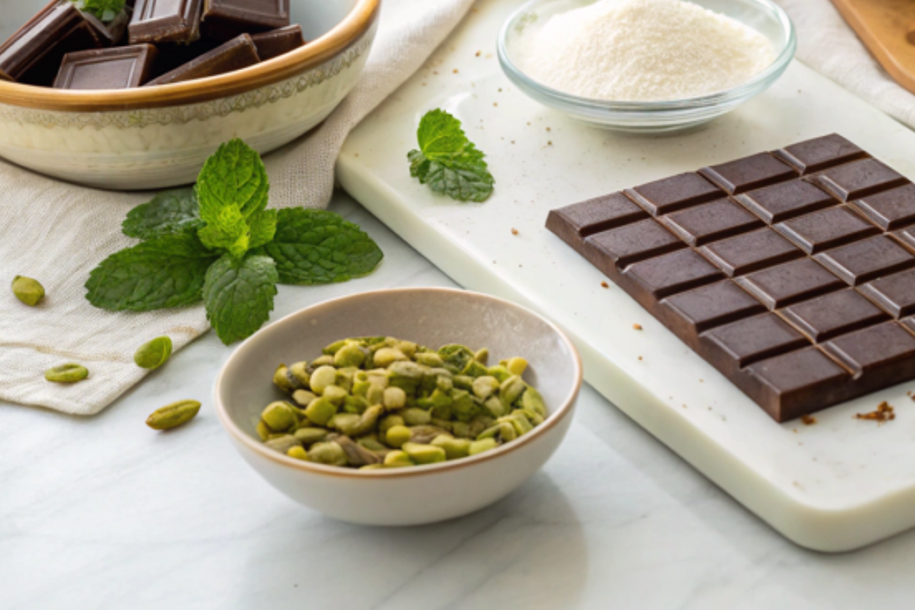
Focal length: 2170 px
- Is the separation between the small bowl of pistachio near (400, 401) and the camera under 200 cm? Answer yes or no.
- Yes.
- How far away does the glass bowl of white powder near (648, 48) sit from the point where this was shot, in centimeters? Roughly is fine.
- Approx. 82 cm.
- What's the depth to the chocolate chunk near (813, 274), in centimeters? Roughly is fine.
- Approx. 72 cm.
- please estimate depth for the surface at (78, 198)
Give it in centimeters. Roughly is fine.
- Approx. 77 cm.
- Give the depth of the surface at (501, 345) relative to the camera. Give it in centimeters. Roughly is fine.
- Approx. 67 cm.
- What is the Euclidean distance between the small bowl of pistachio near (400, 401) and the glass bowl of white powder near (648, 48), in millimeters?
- Approx. 220 mm.
